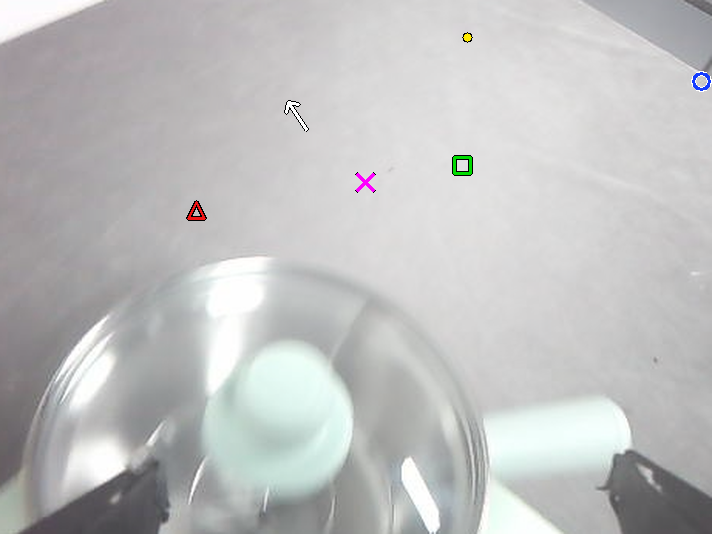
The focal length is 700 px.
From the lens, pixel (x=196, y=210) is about 49.7 cm away.
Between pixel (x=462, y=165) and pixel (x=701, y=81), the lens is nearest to pixel (x=462, y=165).
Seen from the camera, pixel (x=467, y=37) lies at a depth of 69.0 cm.
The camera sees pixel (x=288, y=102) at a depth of 58.4 cm.
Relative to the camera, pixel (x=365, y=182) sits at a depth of 54.3 cm.
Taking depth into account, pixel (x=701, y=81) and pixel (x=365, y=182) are 40.8 cm apart.
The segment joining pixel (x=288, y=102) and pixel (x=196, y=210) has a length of 14.0 cm.
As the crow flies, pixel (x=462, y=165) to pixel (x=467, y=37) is 18.1 cm.
